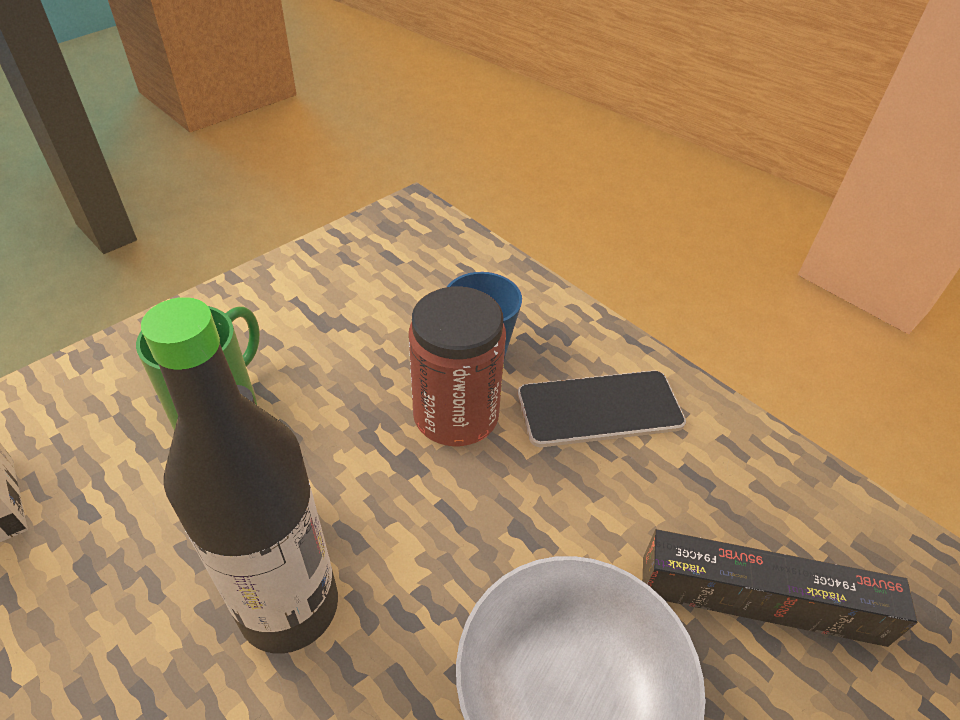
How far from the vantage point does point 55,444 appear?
0.62 m

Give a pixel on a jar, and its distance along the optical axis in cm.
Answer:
[456,364], 55.4 cm

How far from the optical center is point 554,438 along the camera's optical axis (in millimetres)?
638

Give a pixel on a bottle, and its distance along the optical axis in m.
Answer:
(240, 488), 0.365 m

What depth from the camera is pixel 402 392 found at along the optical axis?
680 mm

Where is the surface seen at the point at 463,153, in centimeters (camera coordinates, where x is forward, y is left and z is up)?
(265.7, 6.3, 79.2)

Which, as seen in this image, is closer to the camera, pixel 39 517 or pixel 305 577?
pixel 305 577

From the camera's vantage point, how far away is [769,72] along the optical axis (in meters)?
2.43

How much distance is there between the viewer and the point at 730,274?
2215 millimetres

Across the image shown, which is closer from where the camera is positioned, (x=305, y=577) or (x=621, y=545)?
(x=305, y=577)

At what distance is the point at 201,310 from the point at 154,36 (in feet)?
8.65

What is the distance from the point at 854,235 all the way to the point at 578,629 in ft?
6.23

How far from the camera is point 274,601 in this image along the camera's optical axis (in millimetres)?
446

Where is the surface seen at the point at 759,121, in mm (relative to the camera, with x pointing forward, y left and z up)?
(2550, -1029, 878)

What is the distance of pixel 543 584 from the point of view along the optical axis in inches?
20.44

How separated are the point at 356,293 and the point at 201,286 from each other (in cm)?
17.4

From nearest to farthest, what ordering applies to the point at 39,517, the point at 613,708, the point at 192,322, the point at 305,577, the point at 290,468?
the point at 192,322, the point at 290,468, the point at 305,577, the point at 613,708, the point at 39,517

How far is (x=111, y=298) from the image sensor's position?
2038 millimetres

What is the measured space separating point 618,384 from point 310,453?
0.30 metres
